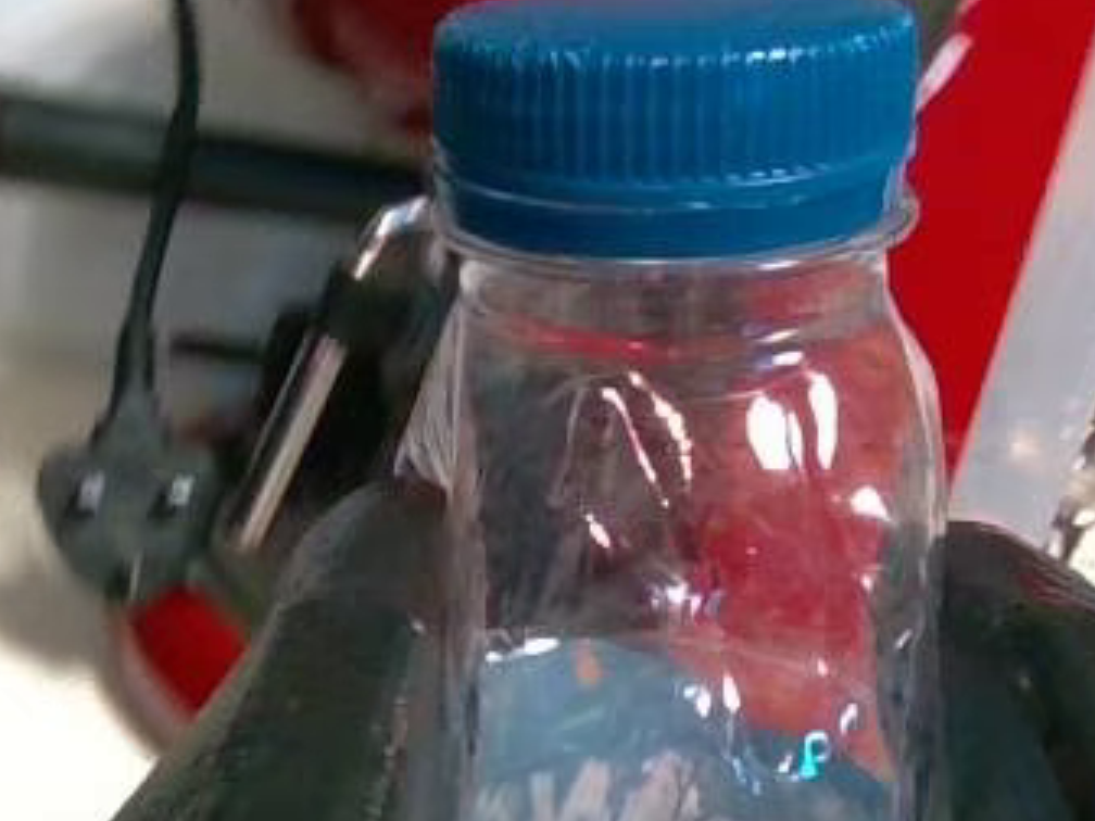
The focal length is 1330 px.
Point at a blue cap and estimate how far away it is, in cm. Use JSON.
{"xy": [676, 118], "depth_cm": 7.1}
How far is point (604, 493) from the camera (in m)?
0.09
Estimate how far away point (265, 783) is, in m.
0.06
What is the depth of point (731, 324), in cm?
8.1
